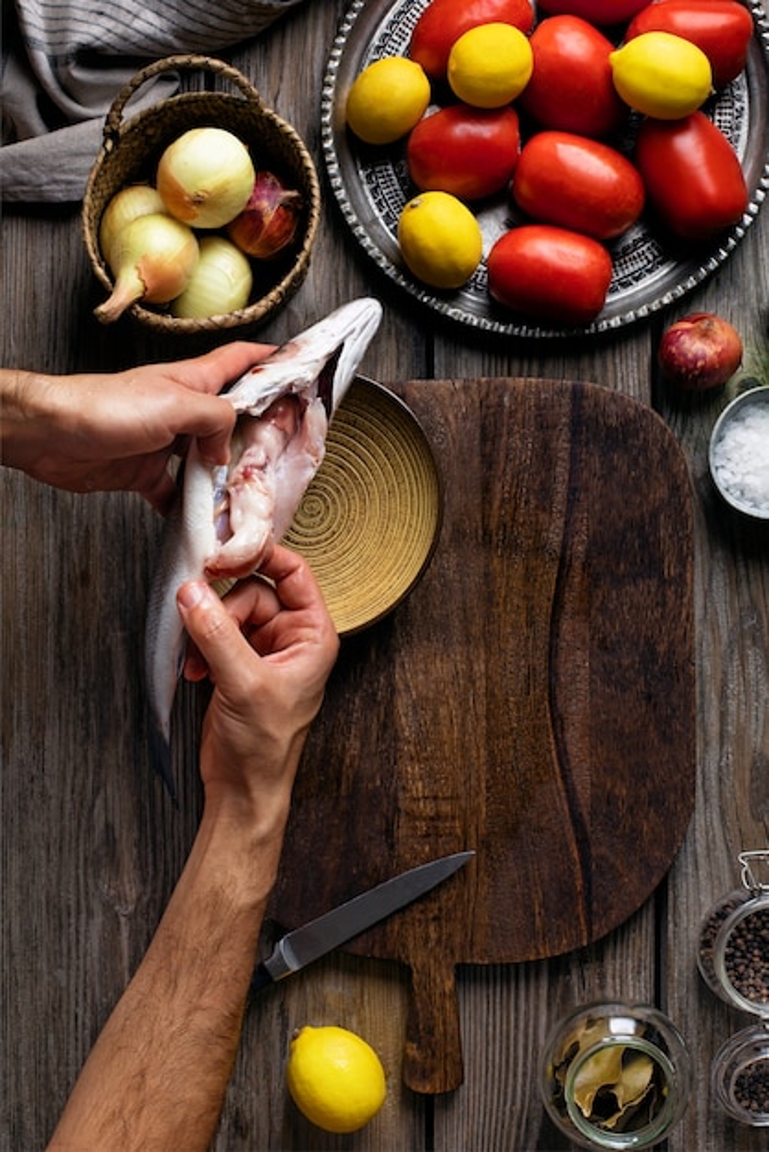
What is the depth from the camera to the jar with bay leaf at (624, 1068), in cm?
122.9
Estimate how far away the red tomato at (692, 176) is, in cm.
125.6
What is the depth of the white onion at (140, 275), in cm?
118.7
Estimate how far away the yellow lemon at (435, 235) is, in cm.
124.7
